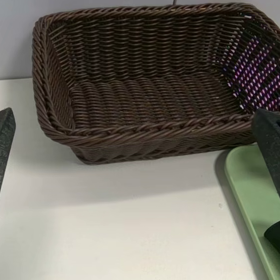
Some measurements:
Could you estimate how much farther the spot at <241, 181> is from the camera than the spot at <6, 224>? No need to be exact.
~0.06 m
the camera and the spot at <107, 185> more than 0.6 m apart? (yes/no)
No
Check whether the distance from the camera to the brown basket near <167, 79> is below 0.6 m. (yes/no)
Yes
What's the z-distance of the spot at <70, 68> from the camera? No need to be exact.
~0.42 m
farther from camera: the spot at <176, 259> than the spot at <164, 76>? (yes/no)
No
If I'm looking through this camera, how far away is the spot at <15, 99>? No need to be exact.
~0.42 m
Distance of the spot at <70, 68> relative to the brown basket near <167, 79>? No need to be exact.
~0.14 m
